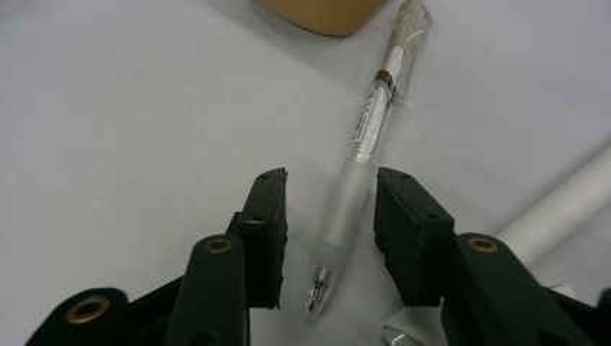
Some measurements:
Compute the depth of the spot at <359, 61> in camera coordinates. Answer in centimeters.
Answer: 14.3 centimeters
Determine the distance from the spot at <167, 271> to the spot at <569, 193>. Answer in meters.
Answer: 0.137 meters
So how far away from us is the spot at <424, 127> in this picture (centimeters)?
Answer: 12.5 centimeters
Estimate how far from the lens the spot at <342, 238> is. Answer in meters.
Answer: 0.107 meters
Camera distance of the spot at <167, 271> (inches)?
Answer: 4.4 inches
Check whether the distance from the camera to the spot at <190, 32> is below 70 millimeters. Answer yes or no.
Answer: no
